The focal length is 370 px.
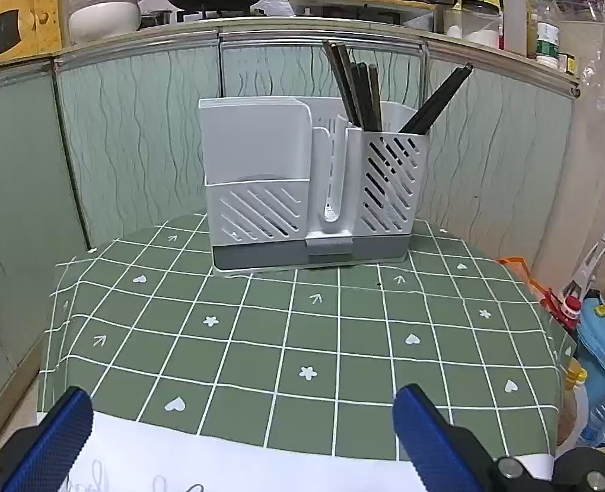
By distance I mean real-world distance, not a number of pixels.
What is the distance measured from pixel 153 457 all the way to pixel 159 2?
147.7 centimetres

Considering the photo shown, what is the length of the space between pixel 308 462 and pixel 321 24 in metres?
0.788

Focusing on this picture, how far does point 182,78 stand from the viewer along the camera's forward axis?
2.450 feet

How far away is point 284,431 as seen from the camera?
0.237m

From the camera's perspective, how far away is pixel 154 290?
0.367 m

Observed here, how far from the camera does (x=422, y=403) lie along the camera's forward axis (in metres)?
0.096

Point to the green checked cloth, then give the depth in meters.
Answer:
[300,347], 0.311 meters

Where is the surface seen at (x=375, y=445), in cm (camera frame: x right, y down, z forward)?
(5.8, 14.1, 23.2)

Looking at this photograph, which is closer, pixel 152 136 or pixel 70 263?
pixel 70 263

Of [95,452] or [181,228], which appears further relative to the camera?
[181,228]

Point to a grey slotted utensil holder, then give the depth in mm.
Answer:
(312, 193), 379 mm

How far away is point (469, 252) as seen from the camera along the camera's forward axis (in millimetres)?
490

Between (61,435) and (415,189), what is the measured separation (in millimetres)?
398

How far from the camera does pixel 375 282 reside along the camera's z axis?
407 millimetres

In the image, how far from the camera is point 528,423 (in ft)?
0.807

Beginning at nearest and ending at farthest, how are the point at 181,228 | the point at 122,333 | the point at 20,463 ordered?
the point at 20,463
the point at 122,333
the point at 181,228

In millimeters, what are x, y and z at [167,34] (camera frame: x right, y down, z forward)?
(-281, -496, 694)

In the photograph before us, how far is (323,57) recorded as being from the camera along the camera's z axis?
0.726 m

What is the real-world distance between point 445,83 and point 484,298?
0.794 feet
